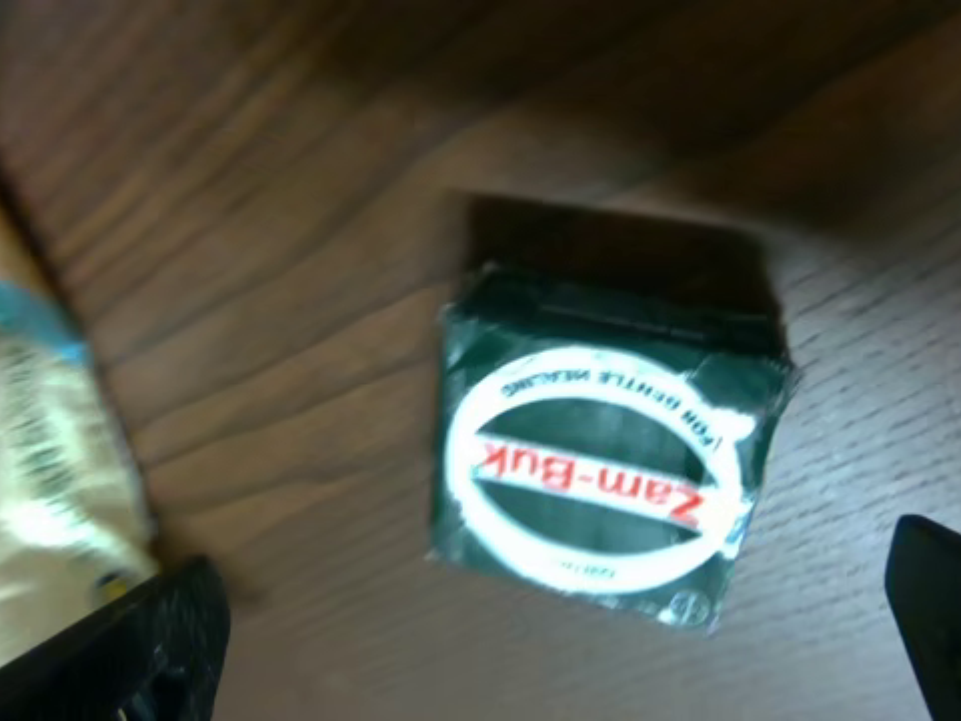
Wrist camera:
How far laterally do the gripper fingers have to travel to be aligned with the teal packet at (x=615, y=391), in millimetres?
My estimate is 14 mm right.
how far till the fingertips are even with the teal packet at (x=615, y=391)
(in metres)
About 0.028 m.
